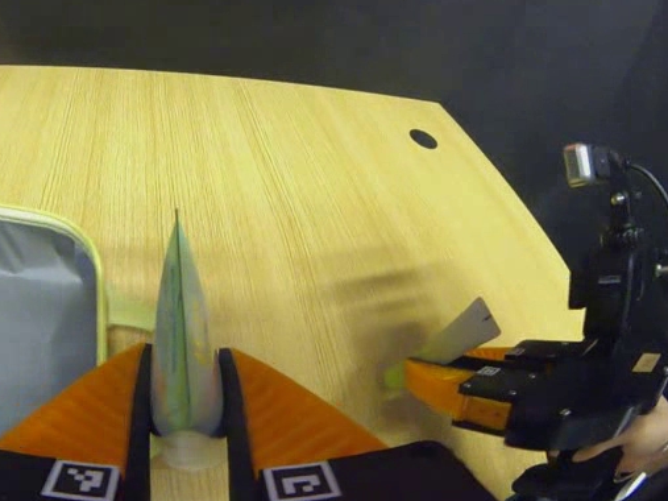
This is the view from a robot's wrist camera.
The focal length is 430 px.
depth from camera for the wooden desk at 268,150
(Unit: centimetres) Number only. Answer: 55.1
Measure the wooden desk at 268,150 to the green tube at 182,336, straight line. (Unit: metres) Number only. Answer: 0.481
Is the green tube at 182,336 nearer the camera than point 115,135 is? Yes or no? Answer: yes
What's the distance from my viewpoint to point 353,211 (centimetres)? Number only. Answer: 53.4
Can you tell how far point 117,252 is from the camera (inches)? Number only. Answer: 14.6
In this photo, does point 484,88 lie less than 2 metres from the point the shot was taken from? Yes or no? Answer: yes
